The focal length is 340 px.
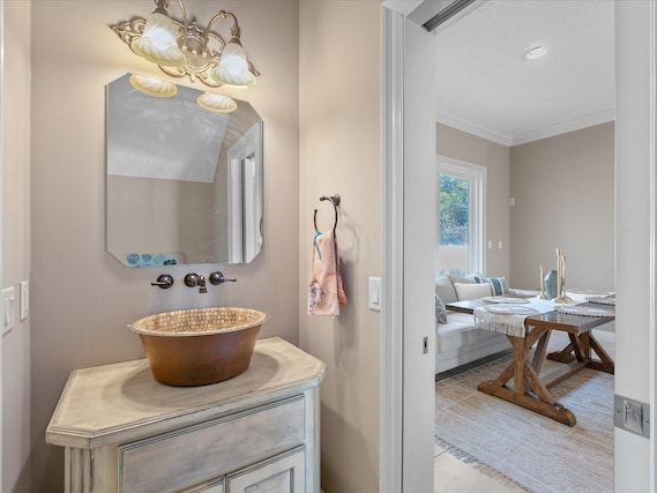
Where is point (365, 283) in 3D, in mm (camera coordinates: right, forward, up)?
(150, 1351, -148)

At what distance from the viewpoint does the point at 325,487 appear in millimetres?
1570

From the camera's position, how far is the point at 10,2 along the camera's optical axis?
1.05 m

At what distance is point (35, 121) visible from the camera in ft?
4.04

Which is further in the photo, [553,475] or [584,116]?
[584,116]

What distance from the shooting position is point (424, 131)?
127cm

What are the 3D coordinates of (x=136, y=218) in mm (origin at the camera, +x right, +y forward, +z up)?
(-788, 1414, 115)

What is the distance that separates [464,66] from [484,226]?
2.50m

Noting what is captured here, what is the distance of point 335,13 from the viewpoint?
151 cm

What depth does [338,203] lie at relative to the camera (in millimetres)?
1491

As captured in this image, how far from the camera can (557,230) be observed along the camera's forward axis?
467cm

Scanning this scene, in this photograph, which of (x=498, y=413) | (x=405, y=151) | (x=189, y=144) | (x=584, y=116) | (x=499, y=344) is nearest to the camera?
(x=405, y=151)

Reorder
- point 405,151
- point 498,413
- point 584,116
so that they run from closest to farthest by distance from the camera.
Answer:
1. point 405,151
2. point 498,413
3. point 584,116

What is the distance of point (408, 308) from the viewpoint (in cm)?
123

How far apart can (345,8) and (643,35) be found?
1.15 metres

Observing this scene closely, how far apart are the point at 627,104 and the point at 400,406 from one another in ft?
3.55

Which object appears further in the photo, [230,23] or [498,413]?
[498,413]

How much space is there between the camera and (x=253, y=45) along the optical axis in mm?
1664

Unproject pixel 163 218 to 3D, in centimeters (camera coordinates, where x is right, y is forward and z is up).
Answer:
(-71, 147, 12)

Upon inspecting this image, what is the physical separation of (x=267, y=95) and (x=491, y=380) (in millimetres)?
2916

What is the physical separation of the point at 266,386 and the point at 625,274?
1.01 meters

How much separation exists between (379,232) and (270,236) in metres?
0.66

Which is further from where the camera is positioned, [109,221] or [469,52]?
[469,52]
